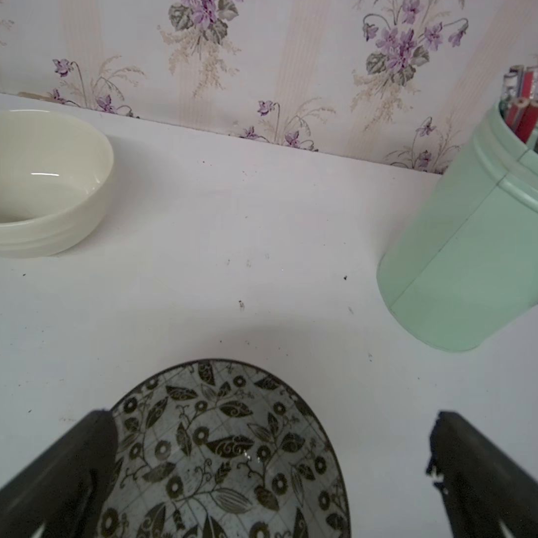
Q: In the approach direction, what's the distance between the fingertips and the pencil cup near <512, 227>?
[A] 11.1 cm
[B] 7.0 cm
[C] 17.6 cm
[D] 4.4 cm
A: A
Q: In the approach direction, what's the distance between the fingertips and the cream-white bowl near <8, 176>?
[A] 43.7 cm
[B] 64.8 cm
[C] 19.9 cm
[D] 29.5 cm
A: C
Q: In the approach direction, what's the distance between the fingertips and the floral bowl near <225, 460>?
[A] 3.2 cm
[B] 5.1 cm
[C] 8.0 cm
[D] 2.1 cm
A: B
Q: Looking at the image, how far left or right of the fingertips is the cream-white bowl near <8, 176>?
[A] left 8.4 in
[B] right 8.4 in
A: A
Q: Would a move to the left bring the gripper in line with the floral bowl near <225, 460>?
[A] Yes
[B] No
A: A
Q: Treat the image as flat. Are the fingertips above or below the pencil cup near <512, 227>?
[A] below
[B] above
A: A
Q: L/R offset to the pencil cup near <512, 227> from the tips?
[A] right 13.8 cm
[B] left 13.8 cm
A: A
